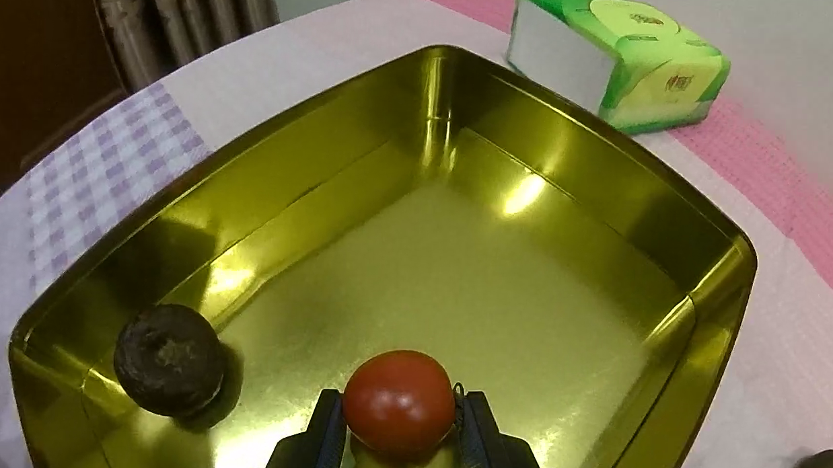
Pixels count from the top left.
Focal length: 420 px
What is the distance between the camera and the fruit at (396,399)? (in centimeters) That's 10.7cm.
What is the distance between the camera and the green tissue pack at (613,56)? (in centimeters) That's 16.9cm.
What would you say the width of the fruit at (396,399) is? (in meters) My estimate is 0.031m.
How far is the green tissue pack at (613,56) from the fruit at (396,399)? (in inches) Best guess: 7.8in.
